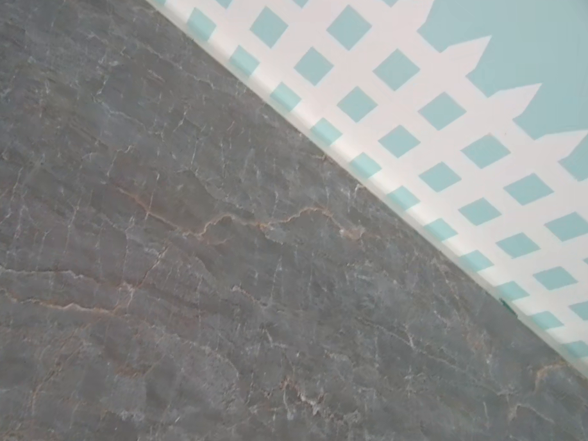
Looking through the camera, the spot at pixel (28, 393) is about 23.1 cm away.
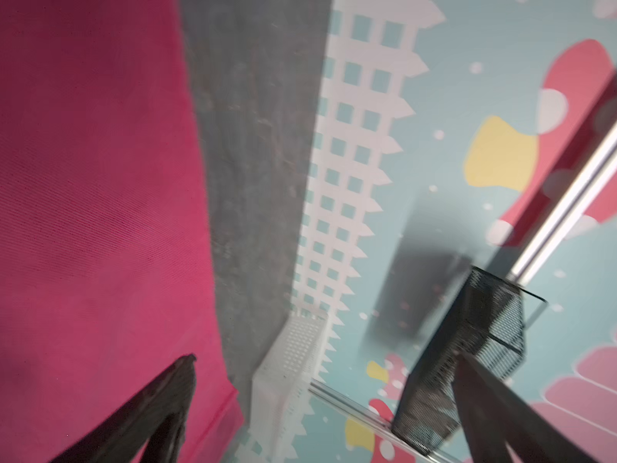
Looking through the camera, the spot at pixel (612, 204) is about 36.2 cm away.
